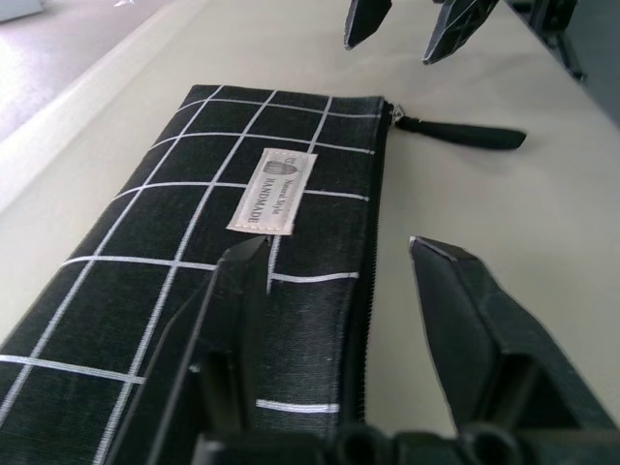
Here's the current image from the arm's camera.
How far into the scene is the spot at pixel (x=468, y=107), counting from the camera, in cm?

25.0 centimetres

What is the Euclidean distance between the spot at pixel (x=468, y=107) and the spot at pixel (x=429, y=276), in cm?

20.0 centimetres

How far away does the spot at pixel (x=274, y=287) sit from the point where this was shot, in cm?

14.1 centimetres

Which of these is closer to the viewer: the spot at pixel (x=429, y=276) or the spot at pixel (x=408, y=119)?

The spot at pixel (x=429, y=276)

Which is nearer to us in this shot, the spot at pixel (x=483, y=181) or the spot at pixel (x=562, y=93)?

The spot at pixel (x=483, y=181)

depth from camera for the spot at pixel (x=301, y=105)
In cm, please.

22.4 centimetres

